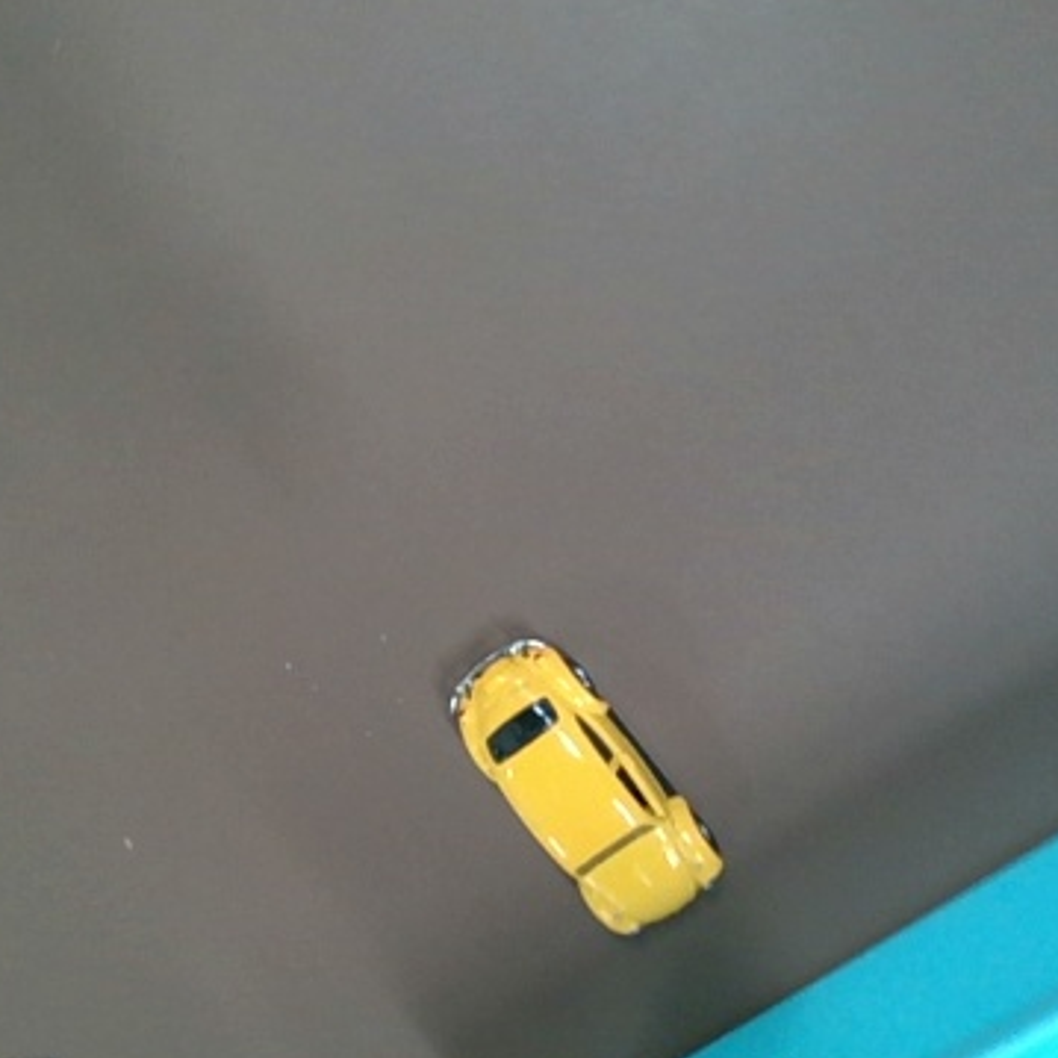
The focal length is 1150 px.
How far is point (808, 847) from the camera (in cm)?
39.3
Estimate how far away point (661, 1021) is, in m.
0.415
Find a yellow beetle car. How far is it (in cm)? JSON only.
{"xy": [543, 732], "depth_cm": 36.1}
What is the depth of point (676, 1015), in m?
0.414
